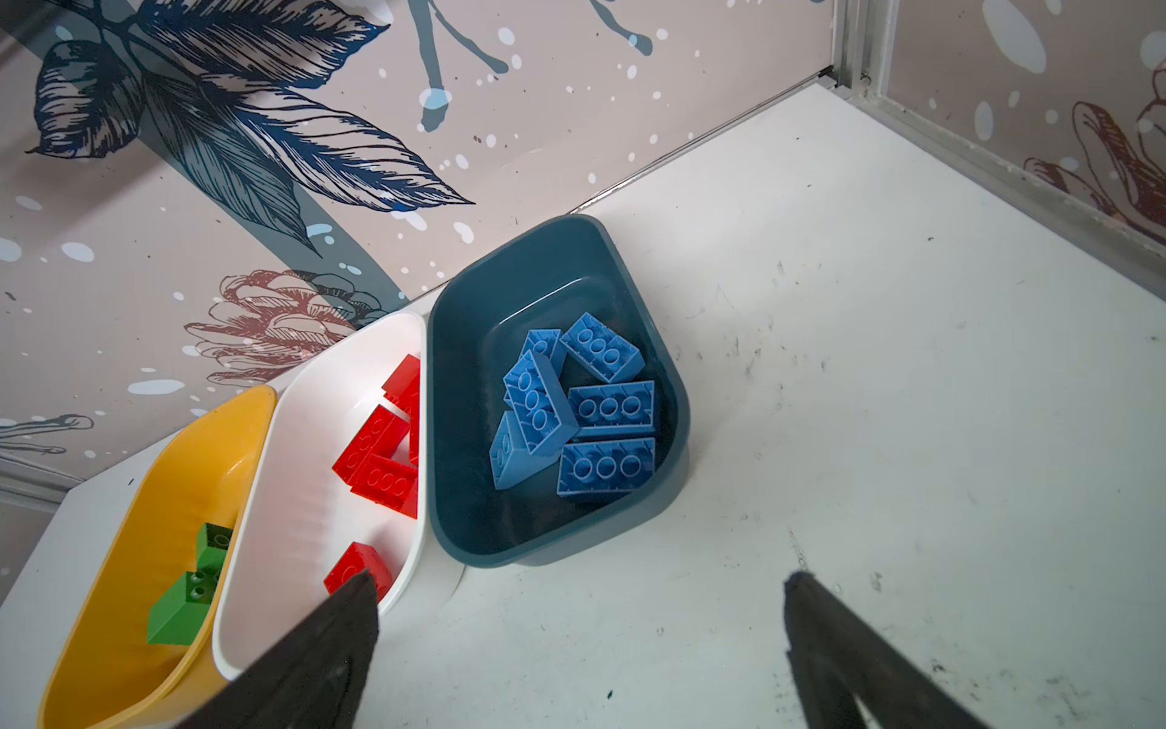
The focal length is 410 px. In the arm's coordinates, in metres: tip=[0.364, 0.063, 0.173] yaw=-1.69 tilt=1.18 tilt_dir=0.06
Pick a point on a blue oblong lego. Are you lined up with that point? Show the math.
Blue oblong lego: at (605, 353)
Going straight down, the gripper lands at: (705, 652)
Error right in the picture ≈ -0.034 m
Error up in the picture ≈ 0.172 m
Picture right, in the arm's axes = (cos(yaw), sin(yaw)) = (cos(-1.69), sin(-1.69)) = (-0.119, -0.993)
Picture up, in the arm's axes = (-sin(yaw), cos(yaw)) = (0.993, -0.119)
Move = error right × picture right + error up × picture up = -0.034 × (-0.119, -0.993) + 0.172 × (0.993, -0.119) = (0.175, 0.013) m
Goal = tip + move = (0.364, 0.063) + (0.175, 0.013) = (0.539, 0.076) m
Distance to move = √(0.175² + 0.013²) = 0.175 m
Lined up (within 0.02 m)? 0.175 ≥ 0.02, so no
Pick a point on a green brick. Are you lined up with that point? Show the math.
Green brick: at (180, 611)
Going straight down, the gripper lands at: (705, 652)
Error right in the picture ≈ -0.406 m
Error up in the picture ≈ 0.040 m
Picture right, in the arm's axes = (cos(yaw), sin(yaw)) = (cos(-1.69), sin(-1.69)) = (-0.119, -0.993)
Picture up, in the arm's axes = (-sin(yaw), cos(yaw)) = (0.993, -0.119)
Move = error right × picture right + error up × picture up = -0.406 × (-0.119, -0.993) + 0.040 × (0.993, -0.119) = (0.088, 0.398) m
Goal = tip + move = (0.364, 0.063) + (0.088, 0.398) = (0.452, 0.461) m
Distance to move = √(0.088² + 0.398²) = 0.408 m
Lined up (within 0.02 m)? 0.408 ≥ 0.02, so no
